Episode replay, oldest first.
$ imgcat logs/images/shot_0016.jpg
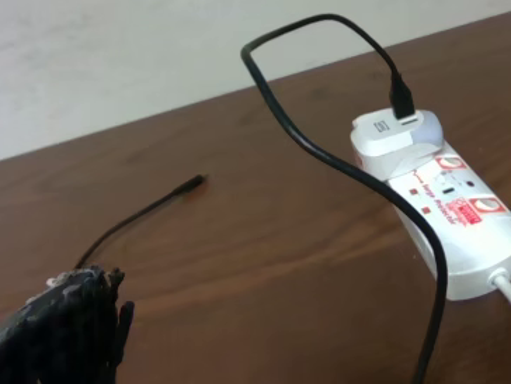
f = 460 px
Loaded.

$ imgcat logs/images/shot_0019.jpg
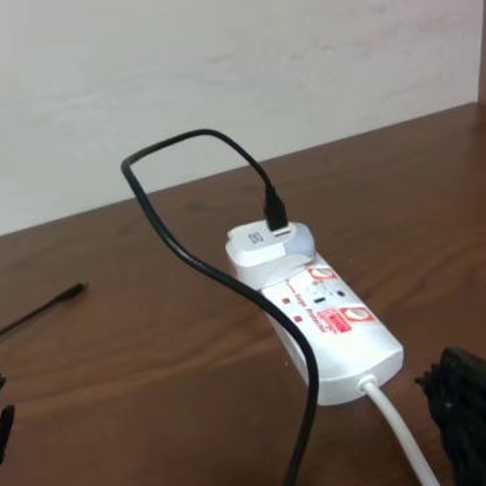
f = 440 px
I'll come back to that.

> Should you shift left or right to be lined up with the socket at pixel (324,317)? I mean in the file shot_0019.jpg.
right
